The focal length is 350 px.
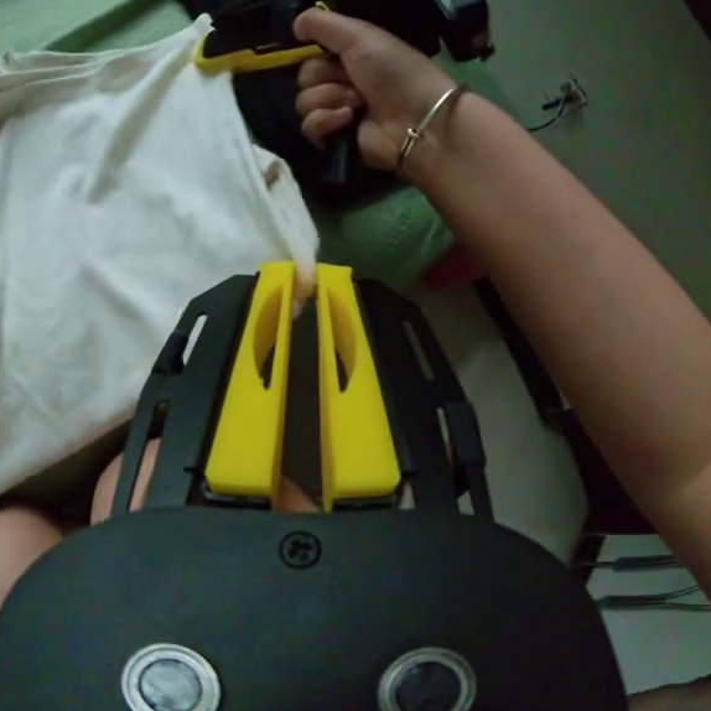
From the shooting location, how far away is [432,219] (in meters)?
0.517

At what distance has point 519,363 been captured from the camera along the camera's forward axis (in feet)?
5.315

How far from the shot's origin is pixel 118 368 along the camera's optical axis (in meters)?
0.237

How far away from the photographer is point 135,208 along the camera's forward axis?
0.247 m

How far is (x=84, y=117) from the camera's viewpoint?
21.5 centimetres

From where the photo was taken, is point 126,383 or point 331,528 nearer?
point 331,528

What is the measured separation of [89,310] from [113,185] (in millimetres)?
120

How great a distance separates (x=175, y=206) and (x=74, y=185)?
0.327ft

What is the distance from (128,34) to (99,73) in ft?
0.290

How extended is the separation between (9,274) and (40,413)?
11.6cm

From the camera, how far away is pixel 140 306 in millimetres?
247

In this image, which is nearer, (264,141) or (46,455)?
(46,455)

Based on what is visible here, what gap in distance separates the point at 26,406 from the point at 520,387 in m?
1.829

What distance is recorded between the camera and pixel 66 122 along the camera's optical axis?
204 mm

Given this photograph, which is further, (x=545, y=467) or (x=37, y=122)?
(x=545, y=467)

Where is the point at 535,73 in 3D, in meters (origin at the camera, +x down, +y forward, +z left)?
(-0.909, 0.847, -0.666)

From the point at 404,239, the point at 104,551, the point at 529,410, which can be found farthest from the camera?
the point at 529,410

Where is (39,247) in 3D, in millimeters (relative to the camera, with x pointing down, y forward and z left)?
(-77, 197, 258)

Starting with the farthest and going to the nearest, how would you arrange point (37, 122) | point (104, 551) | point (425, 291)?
point (425, 291)
point (37, 122)
point (104, 551)

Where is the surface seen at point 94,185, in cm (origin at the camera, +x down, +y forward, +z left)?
(-14.4, 22.5, 23.2)

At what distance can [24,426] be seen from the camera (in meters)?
0.188

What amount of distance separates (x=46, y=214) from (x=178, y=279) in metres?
0.137

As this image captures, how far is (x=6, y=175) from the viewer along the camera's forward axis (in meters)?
0.175
